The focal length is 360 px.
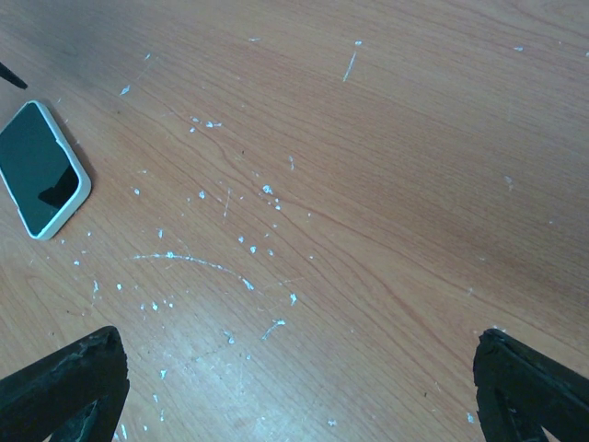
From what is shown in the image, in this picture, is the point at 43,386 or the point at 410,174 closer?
the point at 43,386

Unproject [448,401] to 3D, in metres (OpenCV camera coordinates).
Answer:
(0.082, 0.097, 0.189)

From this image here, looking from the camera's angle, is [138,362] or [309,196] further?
[138,362]

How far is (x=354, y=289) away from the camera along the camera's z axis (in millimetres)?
221

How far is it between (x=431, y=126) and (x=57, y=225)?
12.73 inches

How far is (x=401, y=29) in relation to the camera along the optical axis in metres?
0.25

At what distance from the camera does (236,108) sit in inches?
11.28

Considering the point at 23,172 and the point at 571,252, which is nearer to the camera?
the point at 571,252

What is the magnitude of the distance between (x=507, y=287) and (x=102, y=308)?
0.29 meters

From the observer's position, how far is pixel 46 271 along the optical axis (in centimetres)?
32.6

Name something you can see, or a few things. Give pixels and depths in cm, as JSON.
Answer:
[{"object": "phone", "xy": [42, 167], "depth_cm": 34.2}]

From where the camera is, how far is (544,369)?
0.233ft

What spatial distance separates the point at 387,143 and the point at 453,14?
9.8cm

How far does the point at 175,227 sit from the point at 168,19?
8.21 inches

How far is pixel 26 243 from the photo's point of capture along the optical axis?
0.34 m

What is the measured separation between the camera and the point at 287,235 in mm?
246

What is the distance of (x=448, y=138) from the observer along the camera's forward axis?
220mm

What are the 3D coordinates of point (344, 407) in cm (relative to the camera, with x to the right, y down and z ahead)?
(2.9, 10.9, 20.7)
